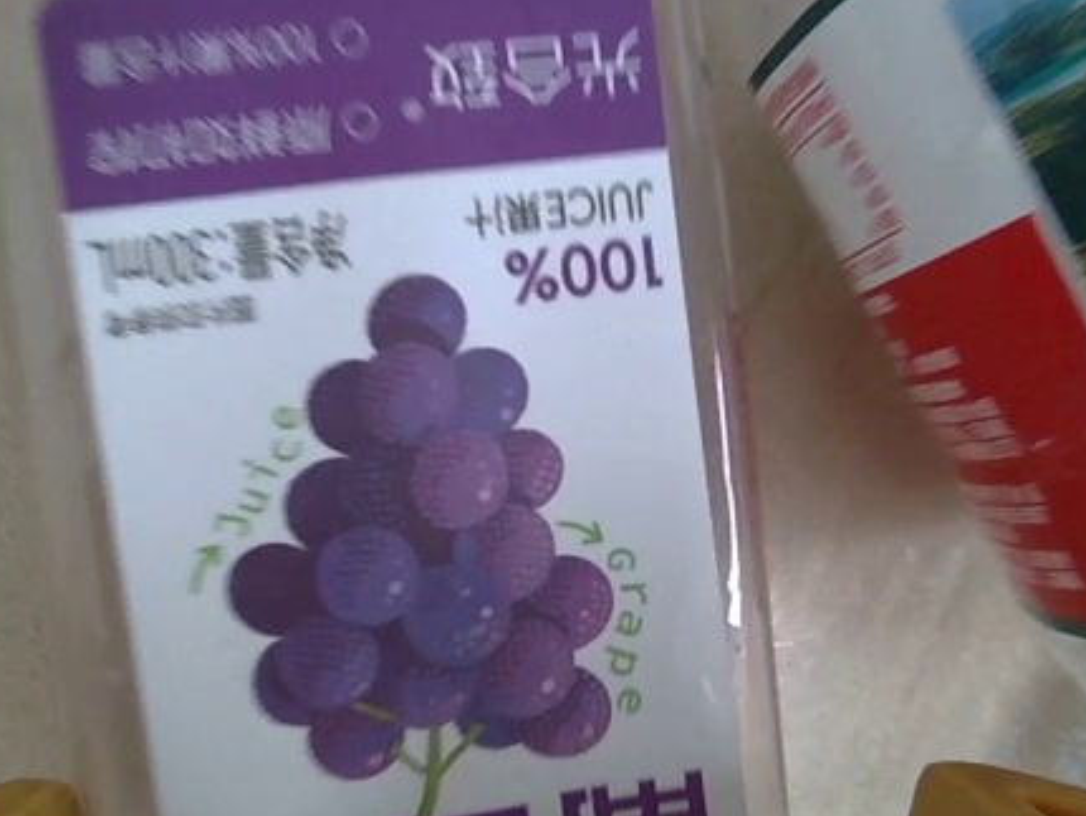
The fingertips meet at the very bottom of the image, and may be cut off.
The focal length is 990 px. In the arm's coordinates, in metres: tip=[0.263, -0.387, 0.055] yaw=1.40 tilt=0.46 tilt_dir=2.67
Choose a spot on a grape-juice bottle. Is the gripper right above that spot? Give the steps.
Grape-juice bottle: at (415, 589)
Spot straight below the gripper: (488, 812)
Offset right in the image ≈ -0.007 m
Offset up in the image ≈ 0.023 m
Image right, in the arm's axes = (cos(yaw), sin(yaw)) = (cos(1.40), sin(1.40)) = (0.170, 0.985)
Image up, in the arm's axes = (-sin(yaw), cos(yaw)) = (-0.985, 0.170)
Move = offset right × image right + offset up × image up = -0.007 × (0.170, 0.985) + 0.023 × (-0.985, 0.170) = (-0.024, -0.003) m
Goal = tip + move = (0.263, -0.387) + (-0.024, -0.003) = (0.239, -0.390) m
Length of the move = √((-0.024)² + (-0.003)²) = 0.024 m
Lined up (within 0.02 m)? 0.024 ≥ 0.02, so no
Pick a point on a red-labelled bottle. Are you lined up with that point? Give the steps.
Red-labelled bottle: at (1044, 284)
Spot straight below the gripper: (488, 812)
Offset right in the image ≈ 0.046 m
Offset up in the image ≈ 0.050 m
Image right, in the arm's axes = (cos(yaw), sin(yaw)) = (cos(1.40), sin(1.40)) = (0.170, 0.985)
Image up, in the arm's axes = (-sin(yaw), cos(yaw)) = (-0.985, 0.170)
Move = offset right × image right + offset up × image up = 0.046 × (0.170, 0.985) + 0.050 × (-0.985, 0.170) = (-0.041, 0.054) m
Goal = tip + move = (0.263, -0.387) + (-0.041, 0.054) = (0.222, -0.333) m
Length of the move = √((-0.041)² + 0.054²) = 0.068 m
Lined up (within 0.02 m)? 0.068 ≥ 0.02, so no
